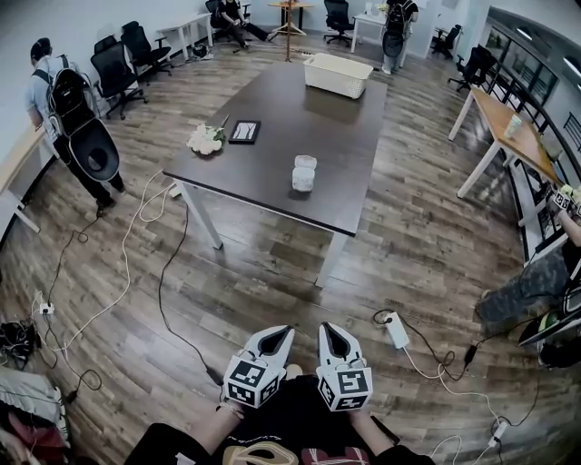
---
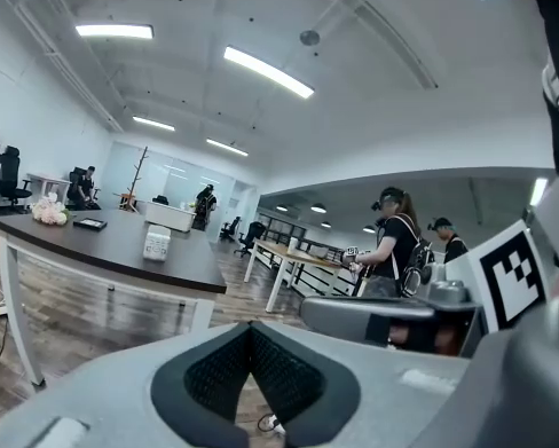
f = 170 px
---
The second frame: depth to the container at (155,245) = 0.43 m.
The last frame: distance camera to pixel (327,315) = 0.12 m.
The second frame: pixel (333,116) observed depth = 3.11 m.
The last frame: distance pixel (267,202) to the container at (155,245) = 5.35 m.
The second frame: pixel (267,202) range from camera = 5.72 m.
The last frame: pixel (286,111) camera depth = 3.54 m.
